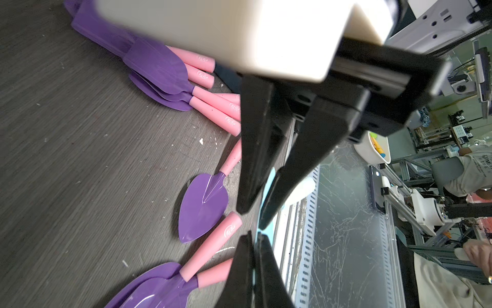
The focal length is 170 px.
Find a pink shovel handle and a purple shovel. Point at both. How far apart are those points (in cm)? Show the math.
Pink shovel handle: pixel (226, 229), depth: about 25.7 cm
Purple shovel: pixel (205, 199), depth: about 27.8 cm
Offset in the image plane: about 5.1 cm
Depth offset = 27.8 - 25.7 = 2.1 cm
Distance = sqrt(offset in the image plane^2 + depth offset^2) = sqrt(5.1^2 + 2.1^2) = 5.5 cm
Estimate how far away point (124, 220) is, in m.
0.216
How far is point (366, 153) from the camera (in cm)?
63.2
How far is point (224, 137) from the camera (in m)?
0.339
